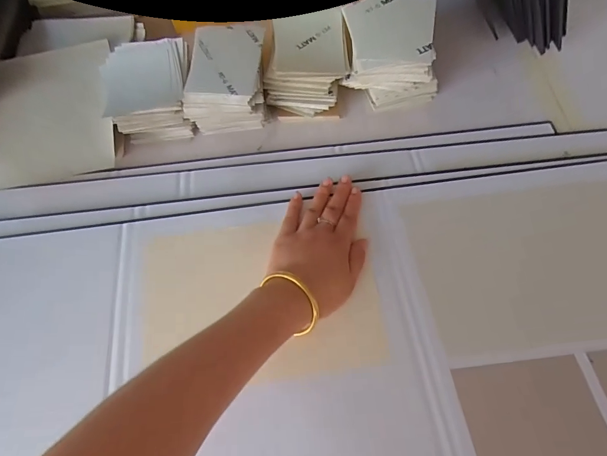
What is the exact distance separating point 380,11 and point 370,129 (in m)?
0.14

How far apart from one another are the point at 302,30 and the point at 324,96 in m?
0.09

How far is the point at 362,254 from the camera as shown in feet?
1.21

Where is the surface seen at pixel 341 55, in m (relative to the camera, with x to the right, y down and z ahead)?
(0.045, -0.205, 0.438)

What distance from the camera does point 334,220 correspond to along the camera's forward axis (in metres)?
0.38

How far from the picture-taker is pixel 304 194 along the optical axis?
1.333 ft

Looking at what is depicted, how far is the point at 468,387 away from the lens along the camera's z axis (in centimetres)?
45.9

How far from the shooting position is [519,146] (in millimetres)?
456

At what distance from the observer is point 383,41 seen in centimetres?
42.2

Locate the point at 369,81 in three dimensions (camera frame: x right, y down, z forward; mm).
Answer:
(78, -174, 441)

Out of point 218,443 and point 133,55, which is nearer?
point 218,443

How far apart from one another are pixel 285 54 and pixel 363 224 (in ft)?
0.74

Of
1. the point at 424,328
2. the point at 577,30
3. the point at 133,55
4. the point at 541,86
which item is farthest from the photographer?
the point at 577,30

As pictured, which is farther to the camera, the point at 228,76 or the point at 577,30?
the point at 577,30

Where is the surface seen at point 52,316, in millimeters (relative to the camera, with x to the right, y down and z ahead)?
(-436, 154, 602)

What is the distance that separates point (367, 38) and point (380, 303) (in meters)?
0.30

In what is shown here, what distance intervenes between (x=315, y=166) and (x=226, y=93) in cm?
13.5

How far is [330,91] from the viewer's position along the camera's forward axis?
447 millimetres

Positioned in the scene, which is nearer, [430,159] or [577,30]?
[430,159]

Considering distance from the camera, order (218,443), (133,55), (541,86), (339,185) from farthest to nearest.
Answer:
(541,86), (133,55), (339,185), (218,443)

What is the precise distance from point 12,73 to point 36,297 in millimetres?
342

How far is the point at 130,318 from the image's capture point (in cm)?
35.3

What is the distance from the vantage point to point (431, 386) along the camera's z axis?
326 mm
